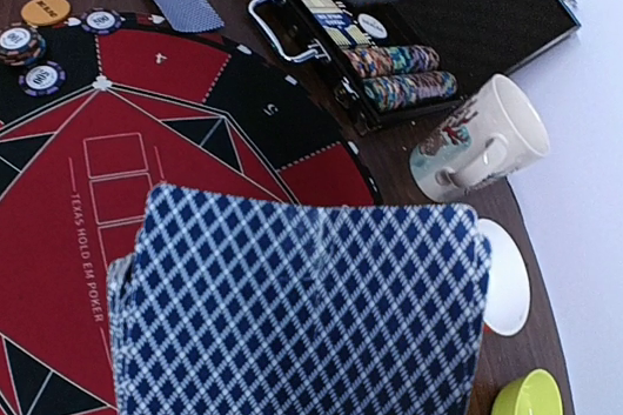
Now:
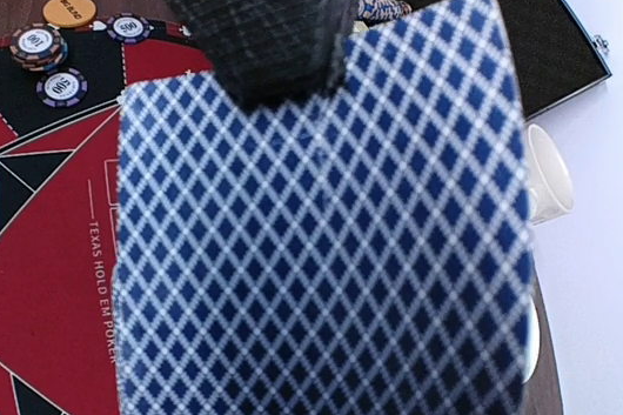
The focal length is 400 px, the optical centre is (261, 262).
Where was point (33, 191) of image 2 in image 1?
[19, 171]
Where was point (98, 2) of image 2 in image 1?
[72, 1]
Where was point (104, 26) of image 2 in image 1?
[78, 21]
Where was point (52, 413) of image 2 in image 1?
[41, 372]
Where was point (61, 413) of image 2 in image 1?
[50, 371]
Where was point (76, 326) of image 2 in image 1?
[62, 289]
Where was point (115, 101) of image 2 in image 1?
[91, 86]
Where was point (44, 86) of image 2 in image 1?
[25, 78]
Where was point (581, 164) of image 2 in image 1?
[560, 117]
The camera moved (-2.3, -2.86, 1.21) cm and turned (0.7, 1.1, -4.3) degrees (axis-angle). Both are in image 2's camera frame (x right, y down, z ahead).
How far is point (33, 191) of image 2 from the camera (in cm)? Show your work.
In image 1: (19, 171)
Lens distortion: too large to triangulate
Estimated depth ≈ 23.5 cm
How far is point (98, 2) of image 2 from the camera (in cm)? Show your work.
In image 1: (72, 1)
Lens distortion: too large to triangulate
Estimated depth ≈ 29.8 cm
